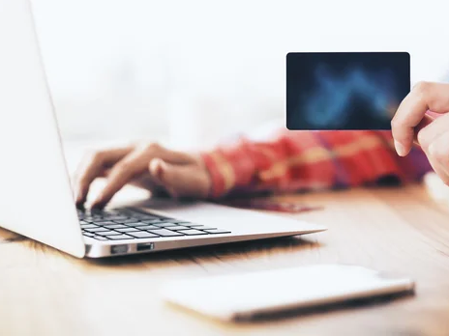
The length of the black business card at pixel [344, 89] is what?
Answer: 8.6 centimetres.
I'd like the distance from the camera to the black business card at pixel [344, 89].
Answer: 73.1 centimetres.
